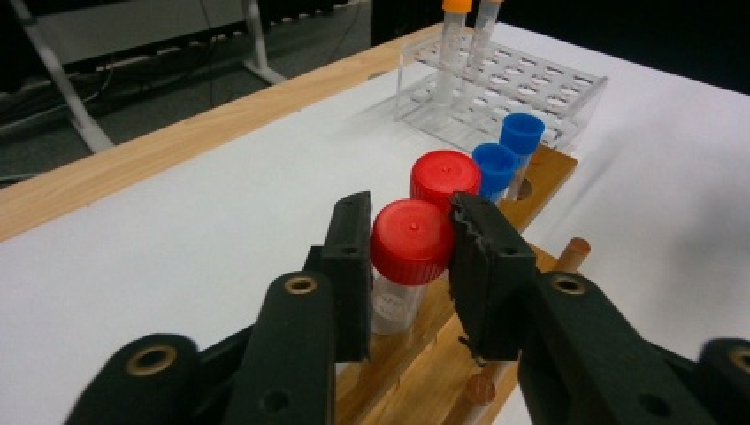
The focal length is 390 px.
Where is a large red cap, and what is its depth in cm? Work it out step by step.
Pixel: (413, 232)
Edges: (412, 200), (412, 284)
Apparent span = 284 − 200 = 84 px
Actual span ≈ 2.1 cm
Distance from the camera = focal length × actual span / apparent span = 390 × 2.1 / 84 = 9.8 cm
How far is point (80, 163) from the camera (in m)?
0.350
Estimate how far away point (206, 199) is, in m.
0.294
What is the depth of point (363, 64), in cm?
52.5
